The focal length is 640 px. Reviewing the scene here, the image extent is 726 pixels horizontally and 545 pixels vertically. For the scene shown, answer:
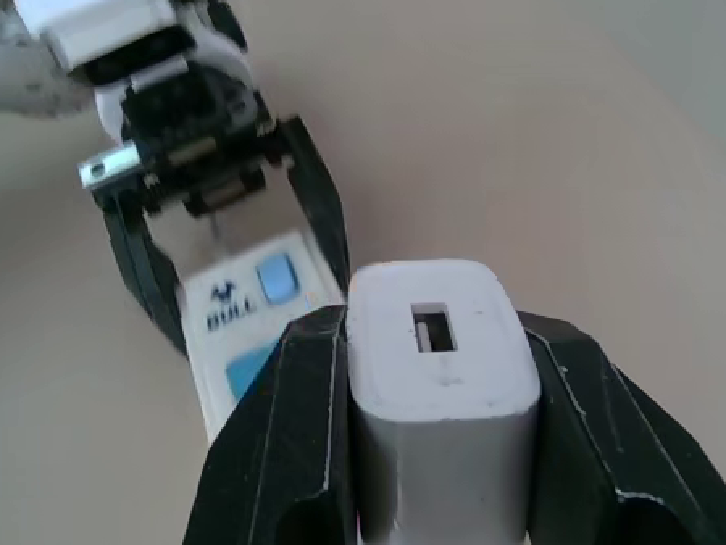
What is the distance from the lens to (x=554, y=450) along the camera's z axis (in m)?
0.069

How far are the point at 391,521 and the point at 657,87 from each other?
0.325 meters

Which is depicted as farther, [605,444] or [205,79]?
[205,79]

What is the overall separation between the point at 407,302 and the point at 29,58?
24.7cm

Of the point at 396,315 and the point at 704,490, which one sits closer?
the point at 704,490

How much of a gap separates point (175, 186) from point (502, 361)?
21.0cm

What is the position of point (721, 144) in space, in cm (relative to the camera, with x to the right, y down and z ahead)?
(17.5, -6.2, 30.5)

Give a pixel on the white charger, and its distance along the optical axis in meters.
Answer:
(441, 379), 0.073 meters

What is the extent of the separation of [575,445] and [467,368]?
0.049 ft

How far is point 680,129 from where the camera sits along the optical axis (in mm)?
314

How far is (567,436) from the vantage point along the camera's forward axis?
2.61 inches

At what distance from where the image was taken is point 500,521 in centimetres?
7.8

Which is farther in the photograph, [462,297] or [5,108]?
[5,108]

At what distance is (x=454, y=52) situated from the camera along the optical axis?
0.369 m

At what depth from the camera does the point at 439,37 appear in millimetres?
378

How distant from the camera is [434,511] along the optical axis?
0.075m

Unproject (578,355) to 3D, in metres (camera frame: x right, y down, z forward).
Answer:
(0.026, 0.010, 0.076)

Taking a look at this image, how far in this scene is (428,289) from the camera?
0.284ft
